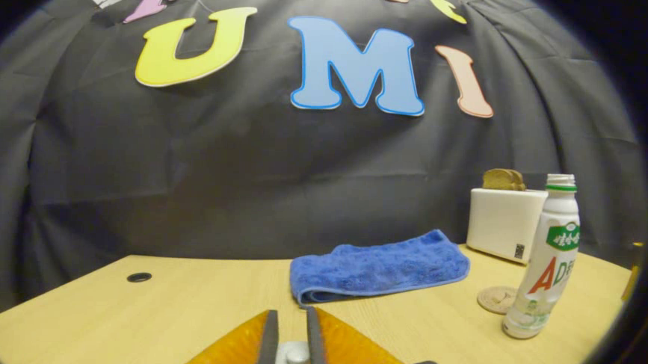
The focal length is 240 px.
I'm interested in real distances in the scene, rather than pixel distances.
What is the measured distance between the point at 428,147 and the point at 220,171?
49.6cm

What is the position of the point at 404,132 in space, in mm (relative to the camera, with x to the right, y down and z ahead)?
(197, -138, 554)

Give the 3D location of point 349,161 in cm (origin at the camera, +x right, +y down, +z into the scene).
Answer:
(5.6, -5.3, 53.3)

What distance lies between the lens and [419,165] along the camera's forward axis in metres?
0.560

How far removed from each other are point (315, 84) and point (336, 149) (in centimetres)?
17.6

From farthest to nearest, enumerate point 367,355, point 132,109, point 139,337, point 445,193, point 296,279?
point 445,193 → point 132,109 → point 296,279 → point 139,337 → point 367,355

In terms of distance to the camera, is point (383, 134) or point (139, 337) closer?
point (139, 337)

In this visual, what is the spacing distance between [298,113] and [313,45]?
0.700 ft

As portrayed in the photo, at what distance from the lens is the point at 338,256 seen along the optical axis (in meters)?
0.443

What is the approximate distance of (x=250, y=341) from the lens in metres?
0.087

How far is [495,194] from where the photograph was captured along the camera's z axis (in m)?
0.436

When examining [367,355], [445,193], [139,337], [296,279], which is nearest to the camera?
[367,355]

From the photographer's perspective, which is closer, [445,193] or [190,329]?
[190,329]

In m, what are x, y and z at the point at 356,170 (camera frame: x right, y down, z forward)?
(0.072, -0.029, 0.536)

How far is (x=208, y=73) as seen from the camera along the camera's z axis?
46.2 centimetres

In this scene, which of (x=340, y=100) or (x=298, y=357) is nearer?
(x=298, y=357)

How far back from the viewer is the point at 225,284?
38.2 centimetres

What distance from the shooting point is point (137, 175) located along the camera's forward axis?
17.34 inches

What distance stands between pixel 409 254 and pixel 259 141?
0.405 metres

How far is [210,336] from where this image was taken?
0.213 meters

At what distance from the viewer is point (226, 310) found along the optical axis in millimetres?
287

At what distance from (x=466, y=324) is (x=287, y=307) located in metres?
0.263

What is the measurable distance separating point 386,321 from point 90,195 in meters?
0.718
